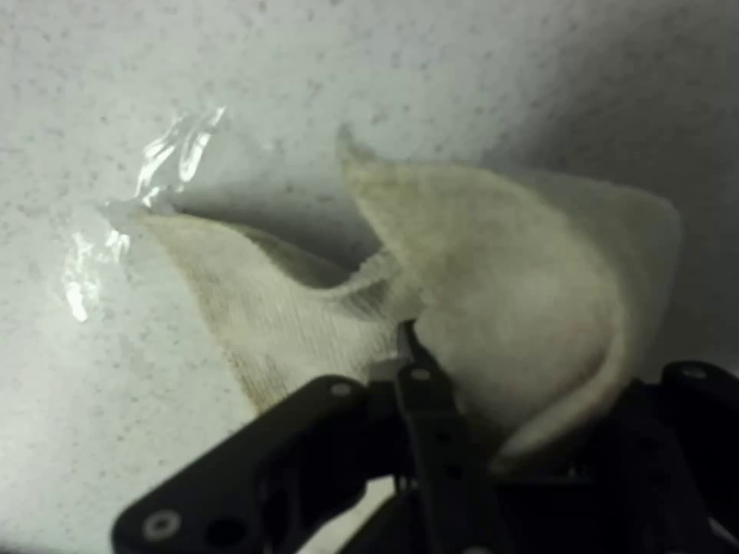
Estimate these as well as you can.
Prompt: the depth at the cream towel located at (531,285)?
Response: 13.3 centimeters

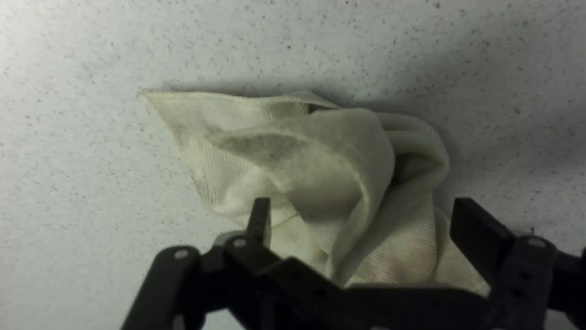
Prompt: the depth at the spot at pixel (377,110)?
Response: 19.6 centimeters

